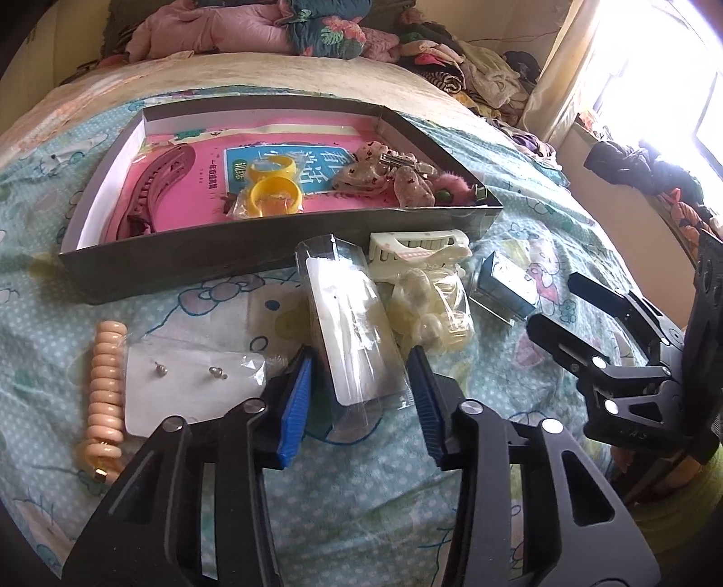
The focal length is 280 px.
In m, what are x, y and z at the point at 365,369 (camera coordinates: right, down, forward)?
(0.002, 0.034, 0.113)

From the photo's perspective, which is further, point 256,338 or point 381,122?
point 381,122

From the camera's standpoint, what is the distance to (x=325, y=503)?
0.086 meters

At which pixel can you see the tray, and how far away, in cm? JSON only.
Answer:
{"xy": [217, 258], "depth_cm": 12.1}

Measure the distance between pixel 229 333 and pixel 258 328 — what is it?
0.014 metres

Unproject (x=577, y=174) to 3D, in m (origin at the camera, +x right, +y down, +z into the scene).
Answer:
(1.346, -0.705, 1.235)

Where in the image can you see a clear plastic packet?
(350, 325)

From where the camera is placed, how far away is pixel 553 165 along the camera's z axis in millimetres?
1071

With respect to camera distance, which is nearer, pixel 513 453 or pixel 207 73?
pixel 513 453

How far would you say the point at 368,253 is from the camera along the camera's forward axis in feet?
0.535

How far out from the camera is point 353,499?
90 millimetres

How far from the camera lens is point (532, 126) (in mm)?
1344

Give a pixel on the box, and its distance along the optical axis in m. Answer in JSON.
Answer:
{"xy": [253, 253], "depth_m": 0.130}

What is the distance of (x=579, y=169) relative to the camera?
1.218 meters

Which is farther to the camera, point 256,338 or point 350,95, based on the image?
point 350,95

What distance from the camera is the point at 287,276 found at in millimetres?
144

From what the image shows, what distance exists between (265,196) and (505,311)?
17.5 cm

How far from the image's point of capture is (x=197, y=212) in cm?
15.8

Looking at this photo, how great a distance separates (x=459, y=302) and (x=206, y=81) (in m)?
0.570

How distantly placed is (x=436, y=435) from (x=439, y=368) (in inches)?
2.60
